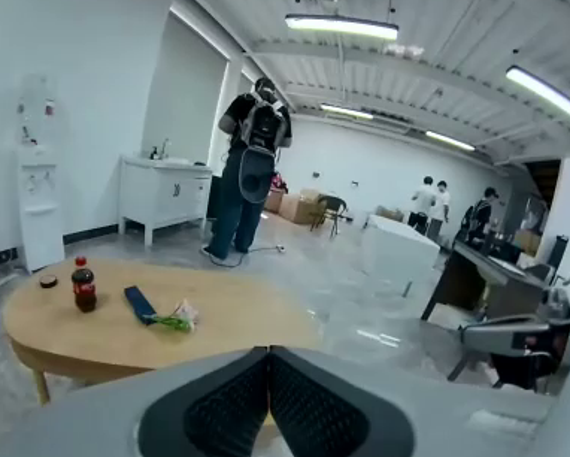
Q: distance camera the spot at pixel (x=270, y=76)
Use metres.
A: 4.20
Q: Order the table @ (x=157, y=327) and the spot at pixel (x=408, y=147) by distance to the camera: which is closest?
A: table @ (x=157, y=327)
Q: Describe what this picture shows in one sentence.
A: A gripper faces a wooden table with a bottle and a few small items on it, in a large white room where several people are standing among furniture and boxes.
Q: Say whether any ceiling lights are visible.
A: Yes, several long lights are visible on the ceiling.
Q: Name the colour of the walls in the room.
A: White
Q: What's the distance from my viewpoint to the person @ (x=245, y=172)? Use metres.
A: 1.80
